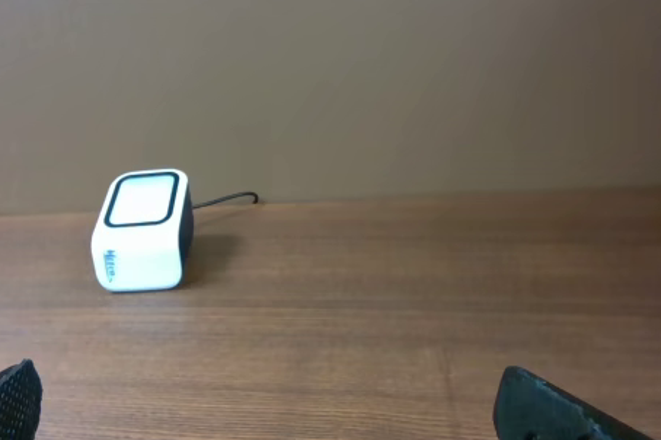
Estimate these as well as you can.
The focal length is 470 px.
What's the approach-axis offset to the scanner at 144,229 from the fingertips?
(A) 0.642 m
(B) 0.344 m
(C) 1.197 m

B

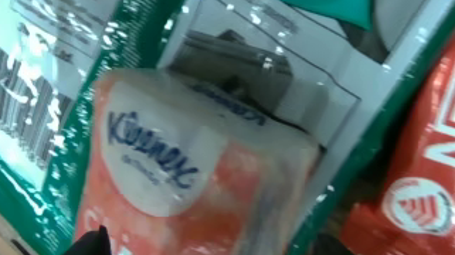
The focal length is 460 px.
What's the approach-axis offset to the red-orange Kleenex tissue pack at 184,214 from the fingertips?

0.008 m

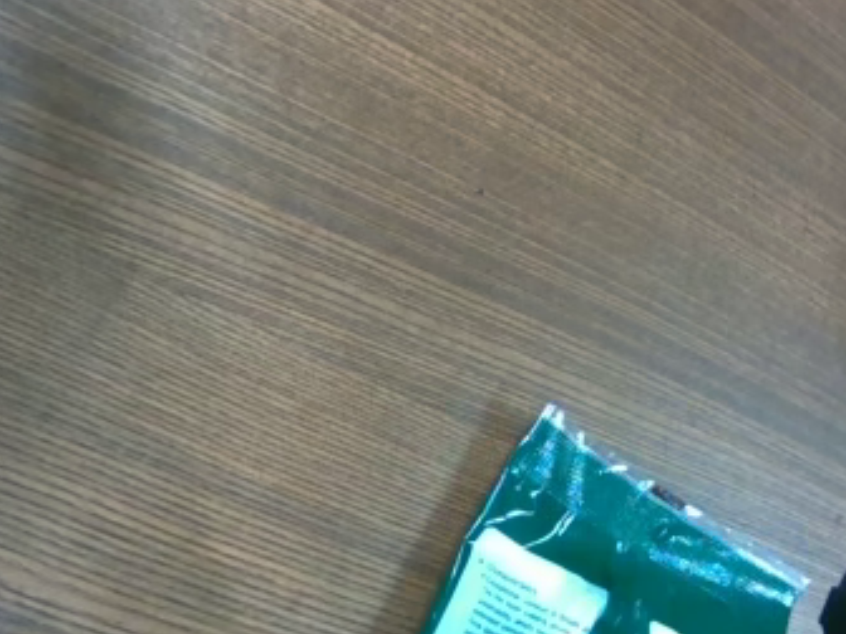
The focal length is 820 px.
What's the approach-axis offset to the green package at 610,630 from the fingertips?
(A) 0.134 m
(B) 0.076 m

A

